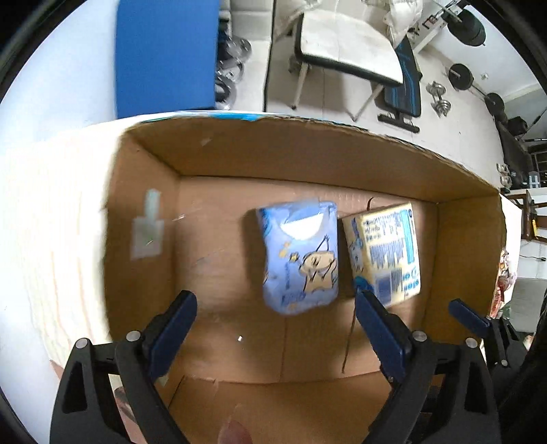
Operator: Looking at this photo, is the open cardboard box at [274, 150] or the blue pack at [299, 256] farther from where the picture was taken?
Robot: The blue pack is more distant.
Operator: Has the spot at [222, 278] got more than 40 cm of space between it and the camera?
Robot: no
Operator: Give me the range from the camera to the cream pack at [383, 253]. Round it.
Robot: Around 17 cm.
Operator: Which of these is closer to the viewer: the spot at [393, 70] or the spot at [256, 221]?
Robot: Pretty sure it's the spot at [256, 221].
